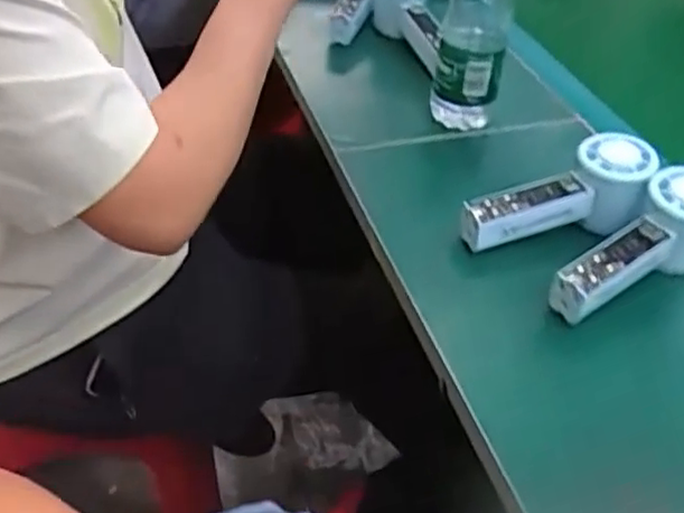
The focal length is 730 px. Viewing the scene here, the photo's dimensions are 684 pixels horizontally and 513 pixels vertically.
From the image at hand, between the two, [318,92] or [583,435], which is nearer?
[583,435]

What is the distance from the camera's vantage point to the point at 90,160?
46.0 cm

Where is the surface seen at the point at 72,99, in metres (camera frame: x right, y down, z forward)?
(-0.163, -0.095, 0.441)

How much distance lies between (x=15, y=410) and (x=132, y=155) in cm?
32.0

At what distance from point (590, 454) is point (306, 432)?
0.686 m

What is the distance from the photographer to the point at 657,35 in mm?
1550

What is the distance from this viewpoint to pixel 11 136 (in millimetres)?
450

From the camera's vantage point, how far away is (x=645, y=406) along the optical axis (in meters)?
0.634

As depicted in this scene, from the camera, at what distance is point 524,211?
0.549 m

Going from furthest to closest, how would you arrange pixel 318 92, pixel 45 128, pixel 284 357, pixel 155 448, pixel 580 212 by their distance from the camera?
1. pixel 155 448
2. pixel 318 92
3. pixel 284 357
4. pixel 580 212
5. pixel 45 128

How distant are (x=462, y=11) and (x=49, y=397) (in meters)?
0.513

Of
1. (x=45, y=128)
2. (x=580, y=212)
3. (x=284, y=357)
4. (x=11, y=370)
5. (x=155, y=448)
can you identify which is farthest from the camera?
(x=155, y=448)

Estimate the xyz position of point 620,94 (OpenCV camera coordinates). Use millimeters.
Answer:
(617, -358, 1624)

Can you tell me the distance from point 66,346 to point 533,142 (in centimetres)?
47.3

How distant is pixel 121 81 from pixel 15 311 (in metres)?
0.257

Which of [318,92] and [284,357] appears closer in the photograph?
[284,357]

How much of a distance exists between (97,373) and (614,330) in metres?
0.449

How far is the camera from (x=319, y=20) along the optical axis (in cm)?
80.8

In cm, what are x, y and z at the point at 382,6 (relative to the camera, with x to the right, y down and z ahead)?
(4.7, -29.0, 84.7)

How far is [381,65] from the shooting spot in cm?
83.3

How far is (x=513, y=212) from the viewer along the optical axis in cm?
54.6

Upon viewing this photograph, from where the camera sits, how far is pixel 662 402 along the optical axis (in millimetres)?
629

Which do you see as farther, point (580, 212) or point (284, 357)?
point (284, 357)
